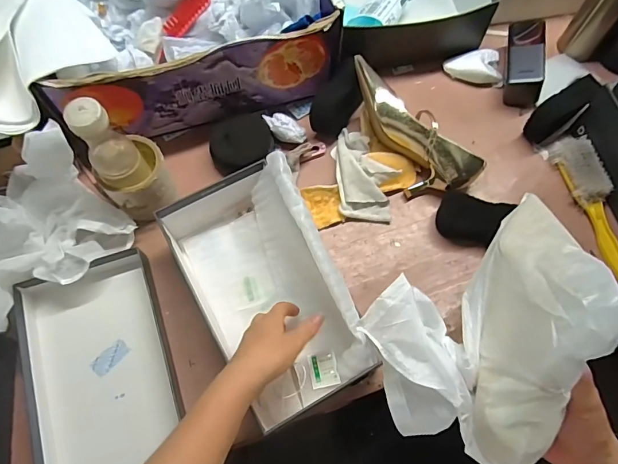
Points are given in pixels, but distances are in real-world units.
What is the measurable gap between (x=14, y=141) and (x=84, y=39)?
0.167m

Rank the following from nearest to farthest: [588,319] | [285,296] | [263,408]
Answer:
[588,319], [263,408], [285,296]

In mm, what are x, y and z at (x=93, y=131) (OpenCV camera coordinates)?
(-235, -107, 472)

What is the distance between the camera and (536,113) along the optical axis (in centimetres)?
63.4

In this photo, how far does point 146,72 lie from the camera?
0.543m

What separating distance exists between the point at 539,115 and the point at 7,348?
2.598 ft

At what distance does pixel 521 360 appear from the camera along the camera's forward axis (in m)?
0.281

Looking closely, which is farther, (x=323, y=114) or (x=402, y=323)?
(x=323, y=114)

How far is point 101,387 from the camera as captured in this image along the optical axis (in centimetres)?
51.4

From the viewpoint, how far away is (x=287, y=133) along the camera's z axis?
2.082 ft

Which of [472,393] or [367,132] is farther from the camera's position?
[367,132]

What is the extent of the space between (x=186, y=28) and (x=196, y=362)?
484mm

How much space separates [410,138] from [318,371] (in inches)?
13.49

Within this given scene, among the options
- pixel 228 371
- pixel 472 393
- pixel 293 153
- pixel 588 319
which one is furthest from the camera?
pixel 293 153

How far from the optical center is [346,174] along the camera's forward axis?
0.610 metres

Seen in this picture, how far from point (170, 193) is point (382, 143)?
32.3 cm

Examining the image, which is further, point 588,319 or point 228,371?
point 228,371

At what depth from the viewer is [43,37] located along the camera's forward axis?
0.558 m

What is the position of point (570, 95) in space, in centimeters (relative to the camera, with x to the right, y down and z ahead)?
(37.6, -19.3, 61.6)

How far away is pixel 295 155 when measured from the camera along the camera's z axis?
24.61 inches

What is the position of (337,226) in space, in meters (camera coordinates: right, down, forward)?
(0.042, -0.005, 0.609)

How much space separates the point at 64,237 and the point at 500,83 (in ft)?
2.291

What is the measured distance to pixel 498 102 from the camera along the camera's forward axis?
69.7cm
